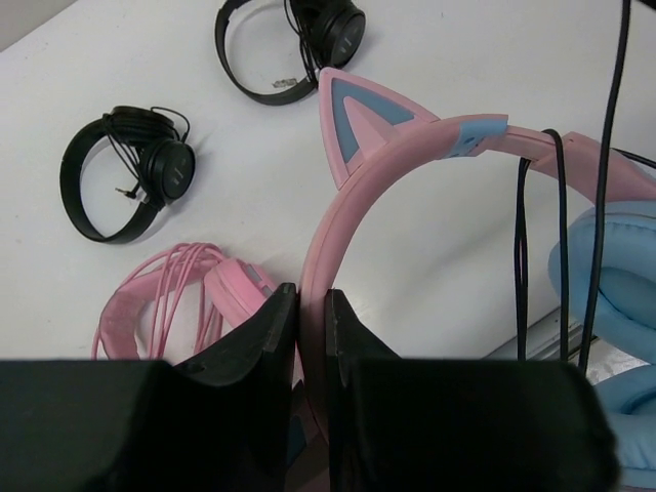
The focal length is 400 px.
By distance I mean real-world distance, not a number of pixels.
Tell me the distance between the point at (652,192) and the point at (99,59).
0.624 meters

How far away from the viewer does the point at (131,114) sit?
0.437 meters

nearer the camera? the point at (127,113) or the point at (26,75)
the point at (127,113)

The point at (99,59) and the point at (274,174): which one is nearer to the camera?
the point at (274,174)

